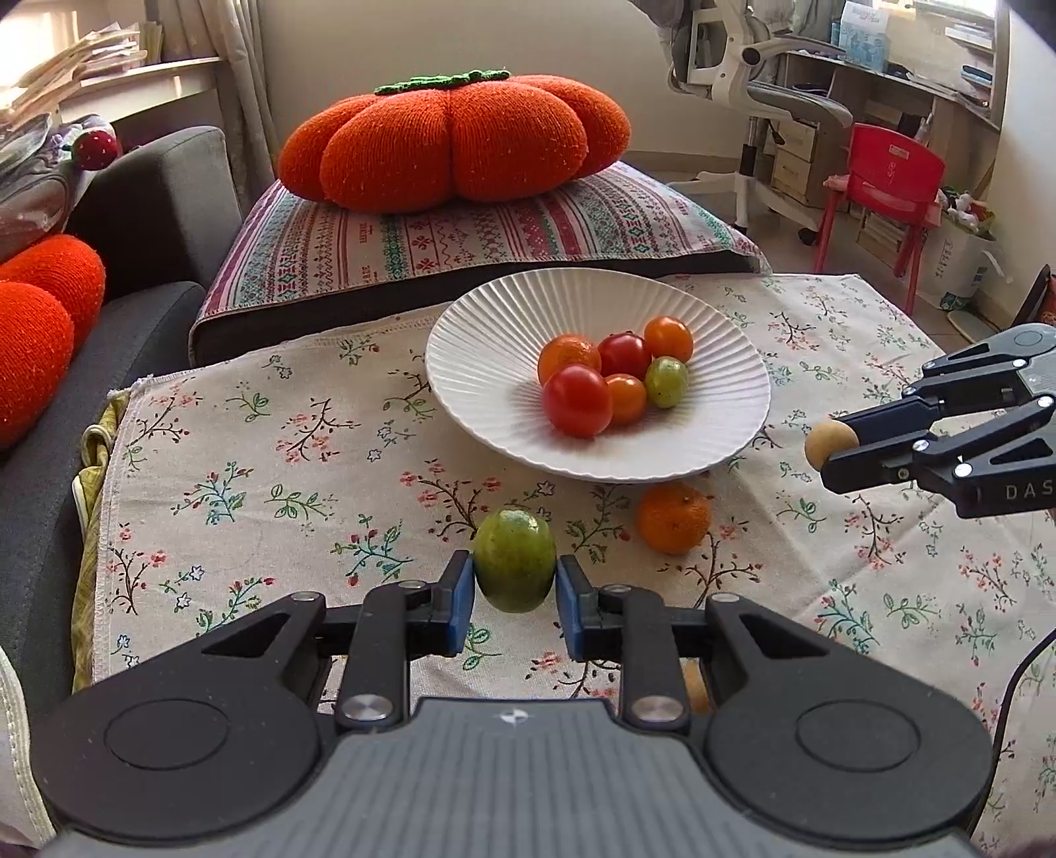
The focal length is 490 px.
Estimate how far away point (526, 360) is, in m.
0.33
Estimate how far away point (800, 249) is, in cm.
130.5
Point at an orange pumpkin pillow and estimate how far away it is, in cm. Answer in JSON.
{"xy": [456, 149], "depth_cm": 34.6}
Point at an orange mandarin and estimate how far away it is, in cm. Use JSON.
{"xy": [674, 517], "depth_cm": 22.5}
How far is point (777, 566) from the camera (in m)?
0.23
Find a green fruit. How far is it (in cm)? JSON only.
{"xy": [515, 558], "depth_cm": 14.4}
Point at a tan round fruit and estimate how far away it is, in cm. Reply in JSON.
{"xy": [829, 444], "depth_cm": 18.3}
